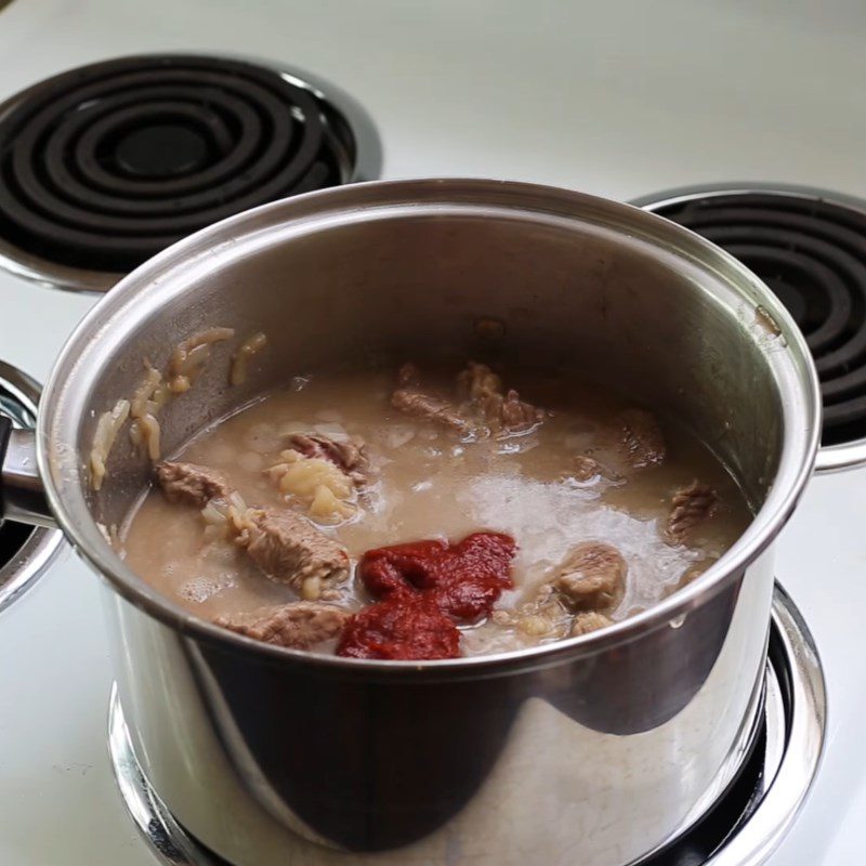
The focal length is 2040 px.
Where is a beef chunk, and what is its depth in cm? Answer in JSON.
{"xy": [288, 624], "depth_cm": 51.9}
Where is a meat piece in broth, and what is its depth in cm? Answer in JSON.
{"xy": [262, 532], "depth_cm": 55.5}
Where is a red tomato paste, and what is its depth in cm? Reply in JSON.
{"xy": [428, 595], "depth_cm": 53.3}
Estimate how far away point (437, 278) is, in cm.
60.1
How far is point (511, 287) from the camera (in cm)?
60.3
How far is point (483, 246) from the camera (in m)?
0.590
